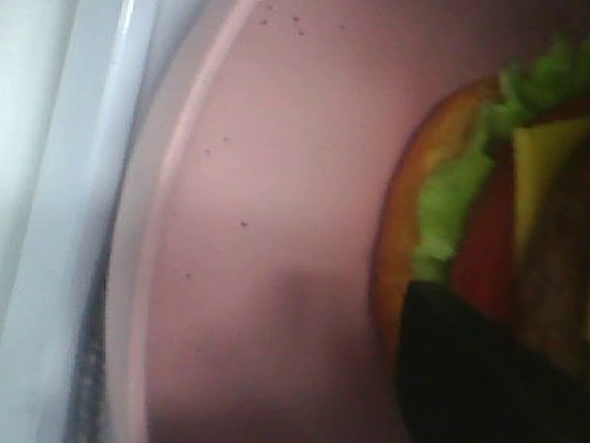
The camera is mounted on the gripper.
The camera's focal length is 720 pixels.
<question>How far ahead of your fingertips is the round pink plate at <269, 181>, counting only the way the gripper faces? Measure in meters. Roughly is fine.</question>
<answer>0.04 meters.</answer>
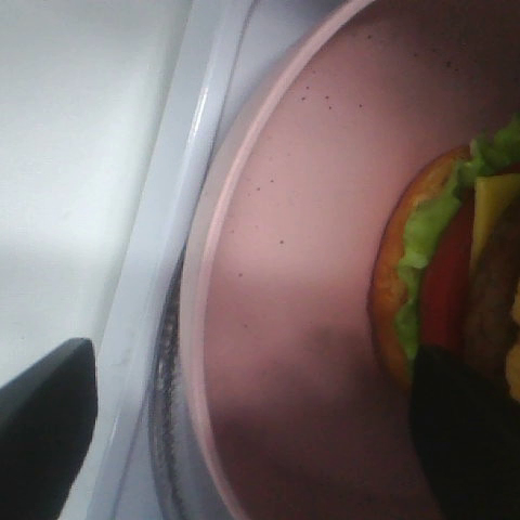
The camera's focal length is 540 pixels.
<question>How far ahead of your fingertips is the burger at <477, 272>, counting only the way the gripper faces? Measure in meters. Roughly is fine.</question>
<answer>0.04 meters.</answer>
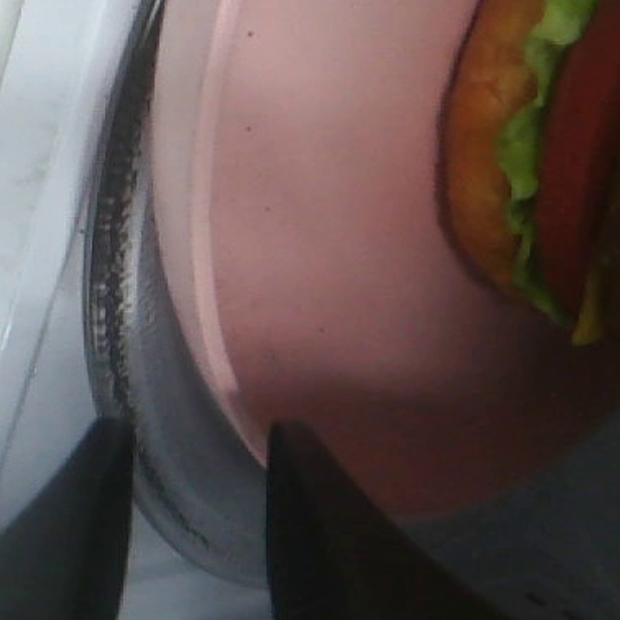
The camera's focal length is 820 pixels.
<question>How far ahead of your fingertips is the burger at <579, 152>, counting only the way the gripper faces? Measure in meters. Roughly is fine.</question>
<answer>0.05 meters.</answer>
